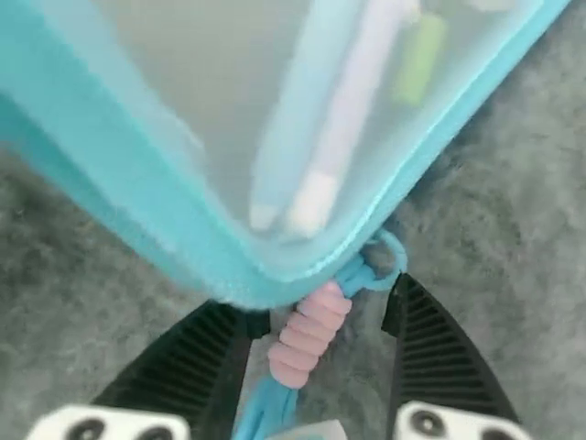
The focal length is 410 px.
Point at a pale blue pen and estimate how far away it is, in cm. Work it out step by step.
Location: (287, 141)
Edge pixels: (276, 103), (322, 120)
Size in the image = √((322 − 276)² + (120 − 103)²) = 49 px
Real size ≈ 1.6 cm
Depth = focal length × real size / size in the image = 410 × 1.6 / 49 = 13.4 cm
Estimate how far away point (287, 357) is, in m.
0.124
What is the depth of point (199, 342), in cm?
9.9
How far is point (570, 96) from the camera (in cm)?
15.1
